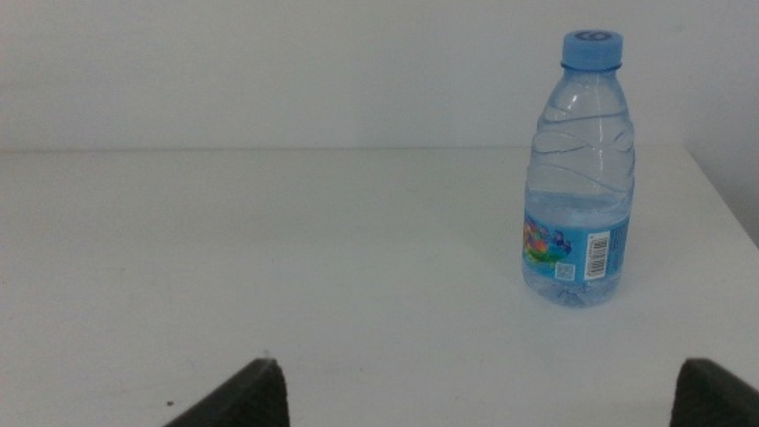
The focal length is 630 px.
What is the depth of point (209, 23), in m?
0.567
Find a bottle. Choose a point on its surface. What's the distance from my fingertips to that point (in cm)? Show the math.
Where the fingertips would meet: pixel (476, 412), depth ≈ 11.9 cm
Bottle: pixel (578, 190), depth ≈ 35.8 cm
Forward = object depth − fingertip depth = 35.8 − 11.9 = 23.9 cm
Right of the fingertips ≈ 7.3 cm
Down from the fingertips ≈ -6.2 cm
Straight-line distance = √(forward² + right² + down²) = √(23.9² + 7.3² + (-6.2)²) = 25.7 cm
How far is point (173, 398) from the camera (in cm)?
34.1
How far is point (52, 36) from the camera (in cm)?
57.9
